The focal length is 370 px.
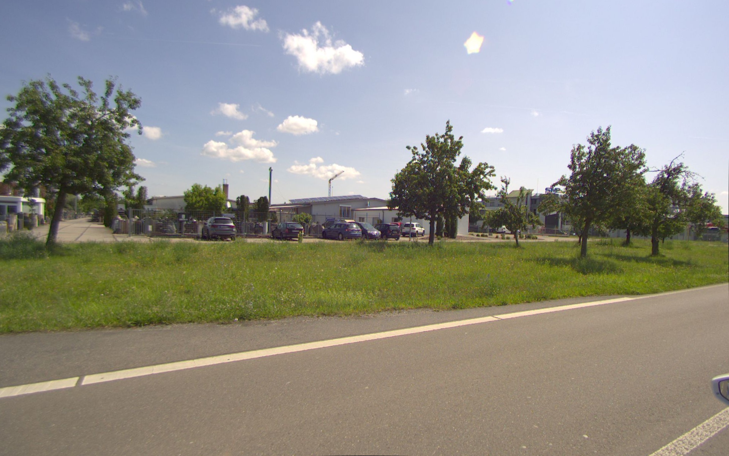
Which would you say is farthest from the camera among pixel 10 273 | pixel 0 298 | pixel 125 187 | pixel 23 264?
pixel 125 187

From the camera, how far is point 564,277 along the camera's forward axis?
37.6ft

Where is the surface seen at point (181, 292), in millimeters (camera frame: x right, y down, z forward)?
(-3873, 1234, 7802)

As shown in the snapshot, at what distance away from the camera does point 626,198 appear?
16158 millimetres

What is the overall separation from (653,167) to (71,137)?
2770 cm

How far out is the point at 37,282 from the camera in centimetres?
753

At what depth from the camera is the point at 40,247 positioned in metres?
11.7

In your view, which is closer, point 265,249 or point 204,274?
point 204,274

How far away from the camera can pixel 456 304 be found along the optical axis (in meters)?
7.64

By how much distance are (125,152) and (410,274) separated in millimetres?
9738

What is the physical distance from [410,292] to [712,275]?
39.1 feet

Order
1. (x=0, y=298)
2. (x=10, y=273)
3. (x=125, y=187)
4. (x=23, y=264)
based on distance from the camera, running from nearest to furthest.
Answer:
(x=0, y=298) < (x=10, y=273) < (x=23, y=264) < (x=125, y=187)

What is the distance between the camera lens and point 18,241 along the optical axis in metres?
12.2

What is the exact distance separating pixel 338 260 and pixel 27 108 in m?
10.5

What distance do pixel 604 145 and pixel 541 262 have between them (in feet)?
22.4

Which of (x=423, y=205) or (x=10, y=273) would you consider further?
(x=423, y=205)

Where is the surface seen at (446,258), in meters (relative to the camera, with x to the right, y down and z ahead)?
(3.09, 1.02, 14.57)

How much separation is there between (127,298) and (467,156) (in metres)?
18.3

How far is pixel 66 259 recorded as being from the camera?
10307 millimetres

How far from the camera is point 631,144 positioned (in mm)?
16297

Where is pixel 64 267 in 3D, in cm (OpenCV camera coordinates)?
(-732, 86, 904)

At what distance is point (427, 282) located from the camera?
1026 cm
